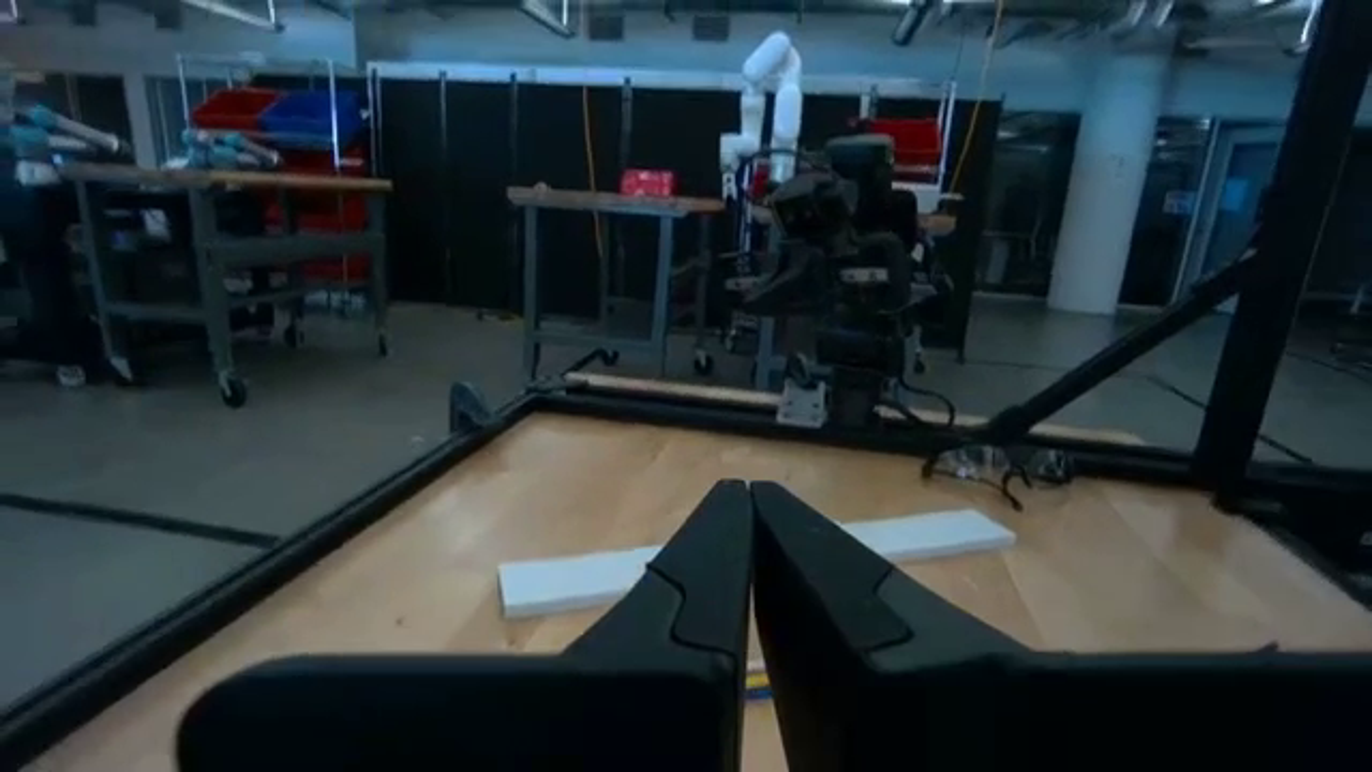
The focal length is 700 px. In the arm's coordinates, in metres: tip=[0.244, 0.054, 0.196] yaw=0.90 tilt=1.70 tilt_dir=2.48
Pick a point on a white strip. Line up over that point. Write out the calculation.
White strip: at (579, 582)
Going straight down, the gripper lands: below the image
Gap right in the image ~ -0.072 m
Gap up in the image ~ 0.305 m
Image right, in the arm's axes = (cos(yaw), sin(yaw)) = (cos(0.90), sin(0.90)) = (0.622, 0.783)
Image up, in the arm's axes = (-sin(yaw), cos(yaw)) = (-0.783, 0.622)
Move = gap right * image right + gap up * image up = -0.072 * (0.622, 0.783) + 0.305 * (-0.783, 0.622) = (-0.284, 0.133) m
Target = tip + move = (0.244, 0.054) + (-0.284, 0.133) = (-0.040, 0.187) m
Length of the move = sqrt((-0.284)**2 + 0.133**2) = 0.314 m
Already lined up (within 0.02 m)? 0.314 >= 0.02, so no
